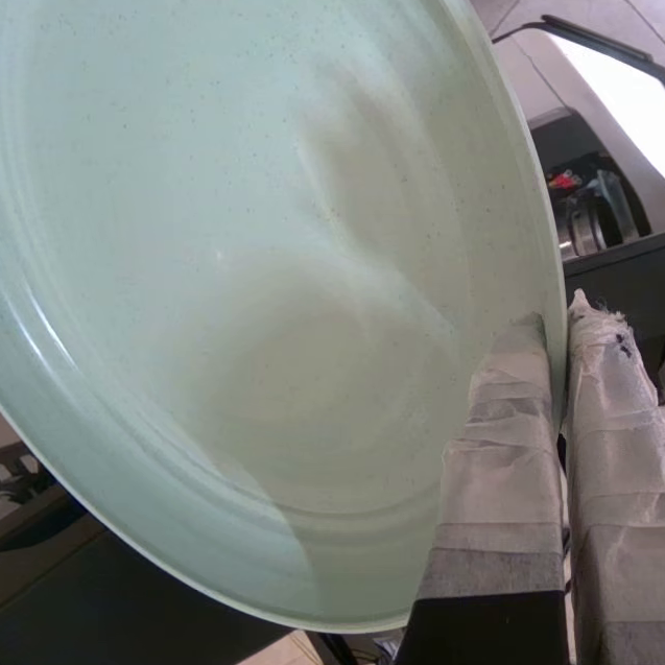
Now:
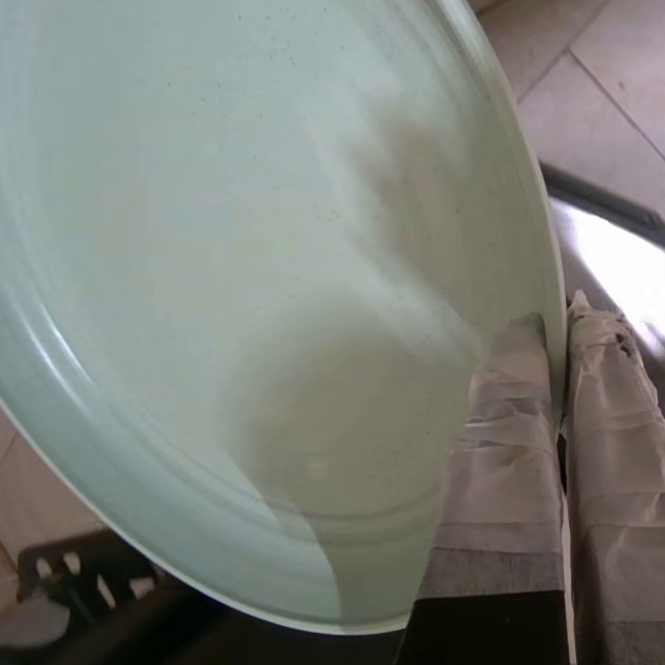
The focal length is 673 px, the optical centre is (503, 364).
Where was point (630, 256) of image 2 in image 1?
[631, 85]
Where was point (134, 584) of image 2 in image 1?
hidden
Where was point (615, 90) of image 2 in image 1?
out of view
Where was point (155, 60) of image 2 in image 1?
out of view
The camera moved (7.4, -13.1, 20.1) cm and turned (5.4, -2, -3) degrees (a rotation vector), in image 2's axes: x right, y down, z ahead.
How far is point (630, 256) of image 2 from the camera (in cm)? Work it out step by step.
Same point in image 1: (631, 85)
Lens distortion: small
With the camera's turn undone = (631, 85) rotated by (-5.4, 2, 3) degrees = (663, 162)
Shift in y = 162 − 256 = -94 px
Pixels from centre = 162 − 364 = -202 px
Depth = (focal length × move down − pixels from centre × move ahead) ÷ shift = (673 × (-13.1) − (-202) × 20.1) ÷ (-94) = (-8816.3 − (-4060.2)) ÷ (-94) = -4756.1 ÷ (-94) = 50.6 cm
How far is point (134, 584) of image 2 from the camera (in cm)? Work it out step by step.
Same point in image 1: hidden, so can't triangulate
Depth ≈ 56.0 cm
